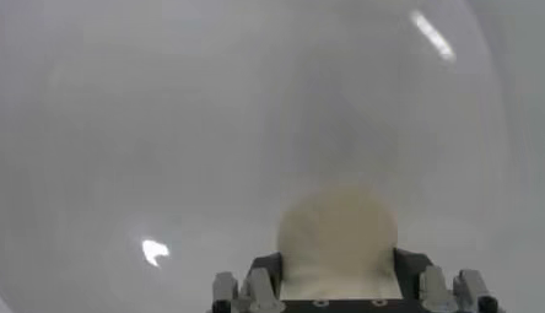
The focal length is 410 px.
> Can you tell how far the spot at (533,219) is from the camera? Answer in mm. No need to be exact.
288
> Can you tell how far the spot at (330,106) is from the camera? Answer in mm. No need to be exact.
261
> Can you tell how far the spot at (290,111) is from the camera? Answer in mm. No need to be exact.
259
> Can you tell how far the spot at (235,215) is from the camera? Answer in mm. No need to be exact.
260
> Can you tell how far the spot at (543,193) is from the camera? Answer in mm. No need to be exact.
288
